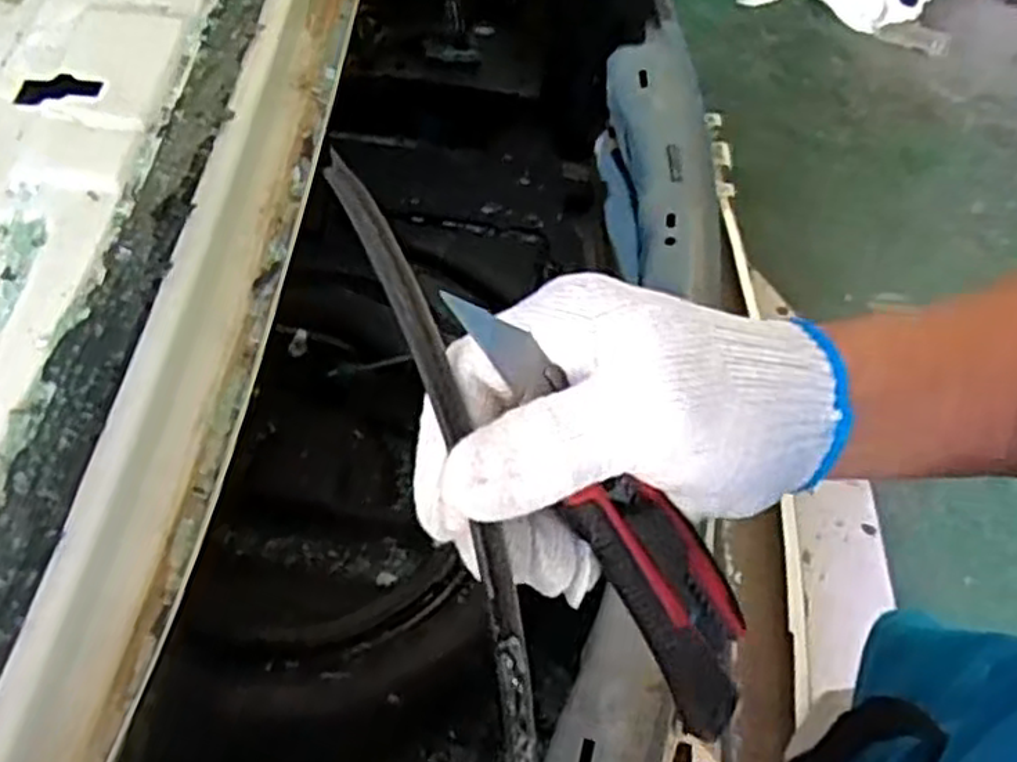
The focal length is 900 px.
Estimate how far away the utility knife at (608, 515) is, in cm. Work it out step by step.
Edges: (463, 299), (722, 737)
Actual span across the view ≈ 16.5 cm
Span in pixels = sqrt((722 - 463)^2 + (737 - 299)^2) = 509 px
Distance = focal length * actual span / span in pixels = 900 * 16.5 / 509 = 29.2 cm
